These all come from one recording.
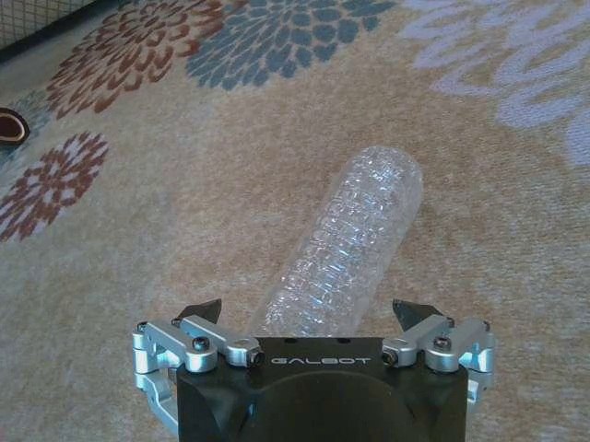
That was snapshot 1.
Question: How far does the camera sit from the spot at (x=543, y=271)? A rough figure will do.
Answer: 230 mm.

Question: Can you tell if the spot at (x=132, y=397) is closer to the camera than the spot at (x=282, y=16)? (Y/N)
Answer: Y.

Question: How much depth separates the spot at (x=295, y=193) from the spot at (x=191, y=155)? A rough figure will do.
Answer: 106 mm.

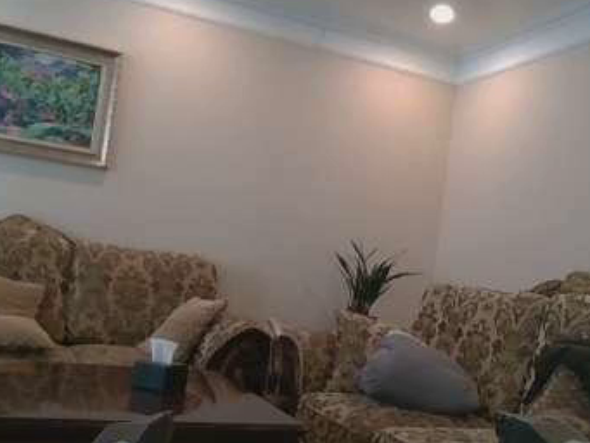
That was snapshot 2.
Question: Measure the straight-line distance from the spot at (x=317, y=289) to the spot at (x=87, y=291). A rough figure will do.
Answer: 1499 mm.

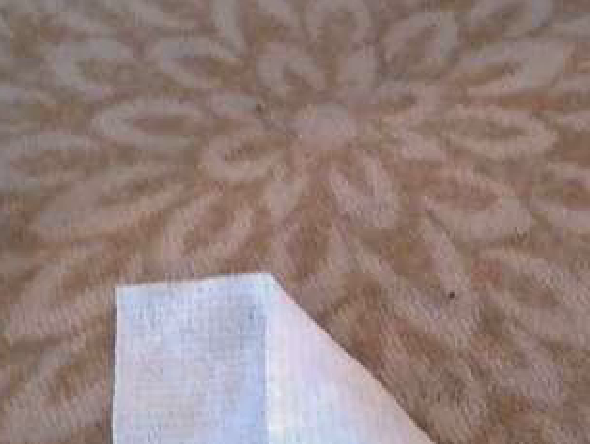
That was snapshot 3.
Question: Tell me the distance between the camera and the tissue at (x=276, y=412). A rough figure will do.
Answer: 272 mm.

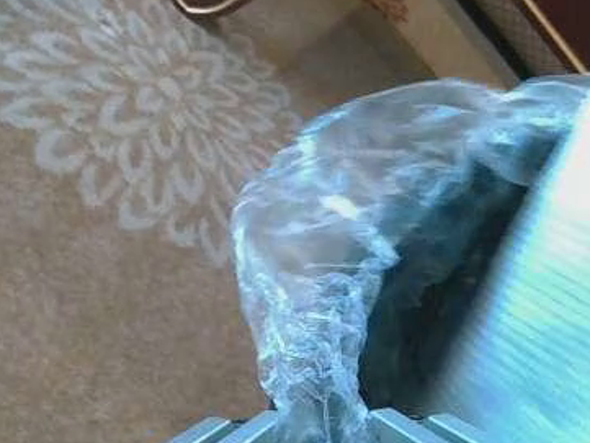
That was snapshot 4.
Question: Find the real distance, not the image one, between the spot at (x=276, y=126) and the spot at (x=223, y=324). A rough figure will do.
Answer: 337 mm.

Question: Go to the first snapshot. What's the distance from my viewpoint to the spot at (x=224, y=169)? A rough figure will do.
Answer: 414 mm.

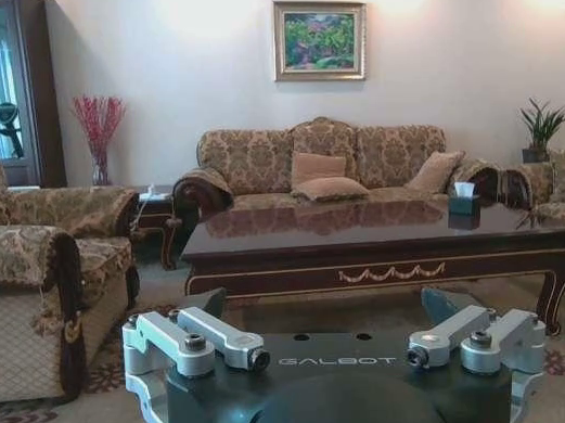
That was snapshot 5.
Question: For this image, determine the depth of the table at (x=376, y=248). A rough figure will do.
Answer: 1743 mm.

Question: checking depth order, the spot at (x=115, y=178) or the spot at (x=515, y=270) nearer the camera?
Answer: The spot at (x=515, y=270).

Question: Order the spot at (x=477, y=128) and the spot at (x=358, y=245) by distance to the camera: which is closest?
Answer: The spot at (x=358, y=245).

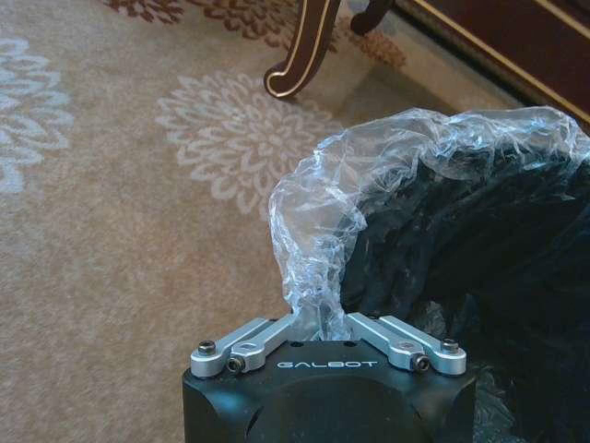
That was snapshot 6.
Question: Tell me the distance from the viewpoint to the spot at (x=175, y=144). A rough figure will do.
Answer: 635 mm.

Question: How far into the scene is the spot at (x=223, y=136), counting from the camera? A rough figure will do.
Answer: 699 mm.

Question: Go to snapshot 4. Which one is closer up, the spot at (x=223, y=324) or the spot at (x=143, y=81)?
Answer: The spot at (x=223, y=324).

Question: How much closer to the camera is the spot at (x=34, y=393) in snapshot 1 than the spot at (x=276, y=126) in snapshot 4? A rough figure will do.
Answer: 512 mm.

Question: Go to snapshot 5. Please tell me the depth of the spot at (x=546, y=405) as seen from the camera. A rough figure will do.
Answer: 1464 mm.

